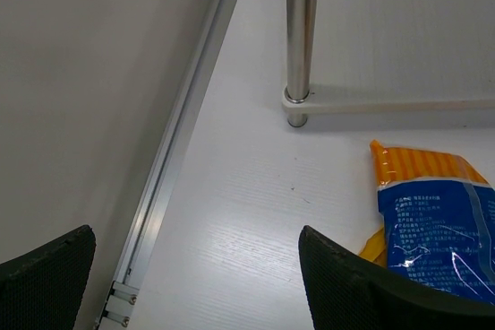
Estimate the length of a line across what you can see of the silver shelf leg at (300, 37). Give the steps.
Actual size ≈ 2.3 cm
Edge pixels: (287, 37), (312, 37)
Apparent size = 312 − 287 = 25 px
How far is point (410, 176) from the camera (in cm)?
37.5
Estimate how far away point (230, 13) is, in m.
0.556
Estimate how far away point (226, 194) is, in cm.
46.7
